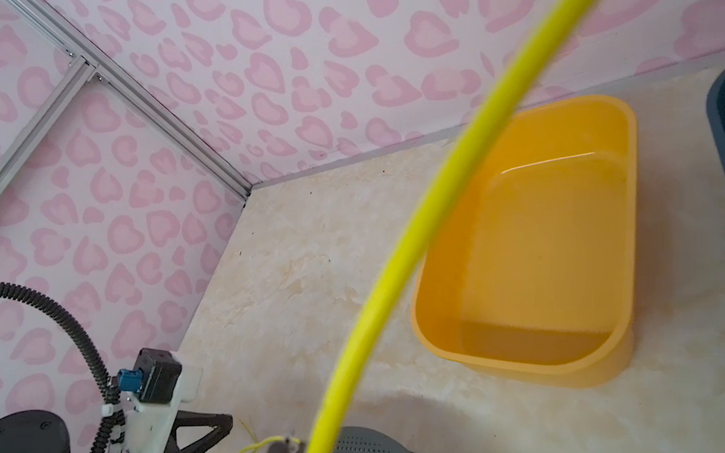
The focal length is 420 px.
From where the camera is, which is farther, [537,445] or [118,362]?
[118,362]

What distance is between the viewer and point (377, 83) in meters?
0.610

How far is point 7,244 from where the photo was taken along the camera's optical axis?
23.92 inches

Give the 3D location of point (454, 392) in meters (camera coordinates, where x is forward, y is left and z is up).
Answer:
(0.408, -0.081, -0.144)

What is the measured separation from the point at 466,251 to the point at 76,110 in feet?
2.340

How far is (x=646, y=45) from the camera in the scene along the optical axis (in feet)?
1.574

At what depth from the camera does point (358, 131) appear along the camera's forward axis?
0.700 meters

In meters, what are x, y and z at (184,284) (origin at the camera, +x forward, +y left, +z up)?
(0.843, 0.383, -0.117)

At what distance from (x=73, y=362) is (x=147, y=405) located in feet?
1.739

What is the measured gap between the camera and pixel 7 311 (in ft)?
1.976

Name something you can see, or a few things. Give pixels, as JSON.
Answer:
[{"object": "thin yellow wire", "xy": [408, 239]}]

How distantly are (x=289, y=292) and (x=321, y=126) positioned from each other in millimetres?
273

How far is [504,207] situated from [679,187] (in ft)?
0.454

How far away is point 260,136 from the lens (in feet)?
2.598

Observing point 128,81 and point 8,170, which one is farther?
point 128,81

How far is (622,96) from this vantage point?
0.482 metres

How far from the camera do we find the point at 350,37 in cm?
55.8

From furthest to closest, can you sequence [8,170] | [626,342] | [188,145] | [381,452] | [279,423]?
1. [188,145]
2. [8,170]
3. [279,423]
4. [381,452]
5. [626,342]
